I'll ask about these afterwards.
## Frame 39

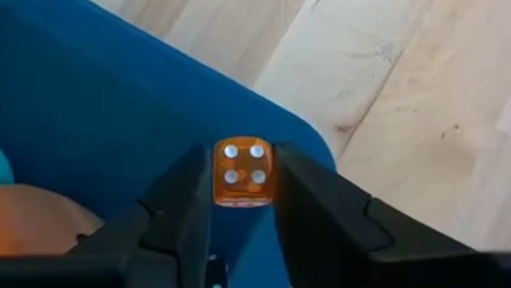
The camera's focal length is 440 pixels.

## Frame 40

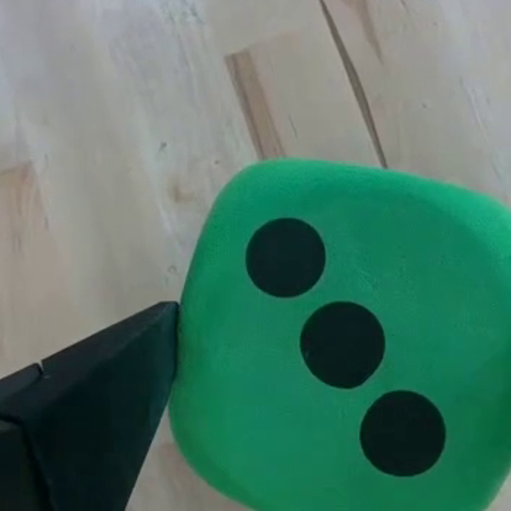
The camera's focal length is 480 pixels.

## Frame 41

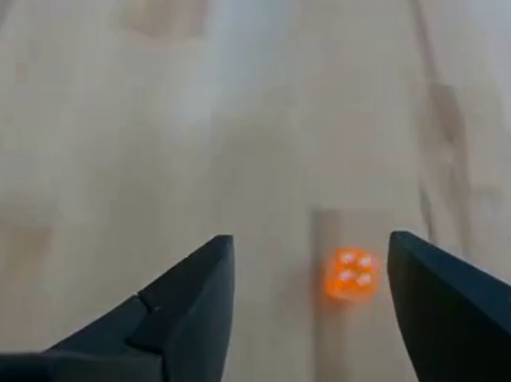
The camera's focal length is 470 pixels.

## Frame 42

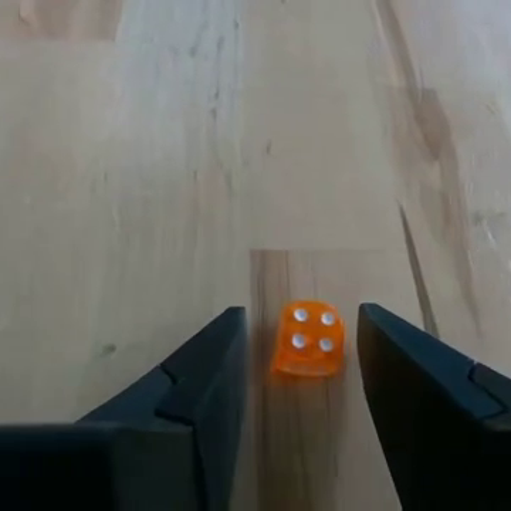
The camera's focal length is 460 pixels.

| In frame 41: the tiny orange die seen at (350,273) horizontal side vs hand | Right |
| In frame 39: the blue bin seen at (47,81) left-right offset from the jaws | 82 mm to the left |
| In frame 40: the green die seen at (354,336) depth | 99 mm |
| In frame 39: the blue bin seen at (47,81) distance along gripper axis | 90 mm |
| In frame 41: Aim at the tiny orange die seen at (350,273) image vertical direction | Down |
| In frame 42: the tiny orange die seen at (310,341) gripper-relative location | 1 mm to the left, 0 mm down and 4 mm back |
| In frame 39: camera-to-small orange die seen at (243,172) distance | 101 mm |
